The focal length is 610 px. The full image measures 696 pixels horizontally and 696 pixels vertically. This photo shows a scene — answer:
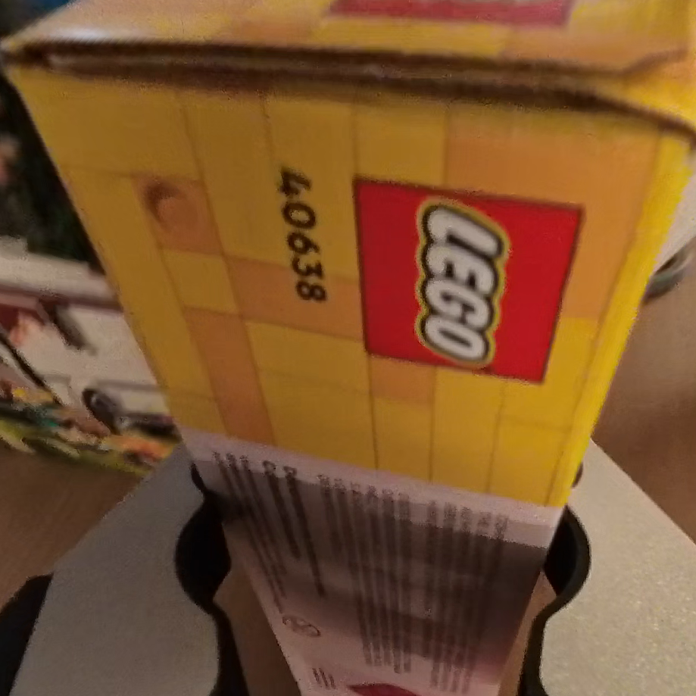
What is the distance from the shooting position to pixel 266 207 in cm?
6.9

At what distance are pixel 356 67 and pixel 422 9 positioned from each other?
0.41 inches

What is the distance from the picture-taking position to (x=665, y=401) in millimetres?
298

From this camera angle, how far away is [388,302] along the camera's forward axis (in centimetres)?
7.1

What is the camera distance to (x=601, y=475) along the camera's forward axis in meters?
0.10

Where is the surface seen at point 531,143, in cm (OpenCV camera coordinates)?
(1.6, -1.6, 5.5)

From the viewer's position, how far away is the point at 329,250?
0.228ft

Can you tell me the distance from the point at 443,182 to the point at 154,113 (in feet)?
0.09

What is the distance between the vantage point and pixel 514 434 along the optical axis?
0.08m

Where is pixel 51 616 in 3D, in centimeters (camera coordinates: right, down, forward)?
(-4.0, 3.7, 8.0)

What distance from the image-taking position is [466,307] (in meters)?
0.07

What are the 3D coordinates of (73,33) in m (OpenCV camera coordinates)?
(-0.025, -0.027, 0.066)

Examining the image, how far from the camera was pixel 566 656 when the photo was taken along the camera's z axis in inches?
2.67

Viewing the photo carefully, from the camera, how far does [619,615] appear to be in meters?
0.07
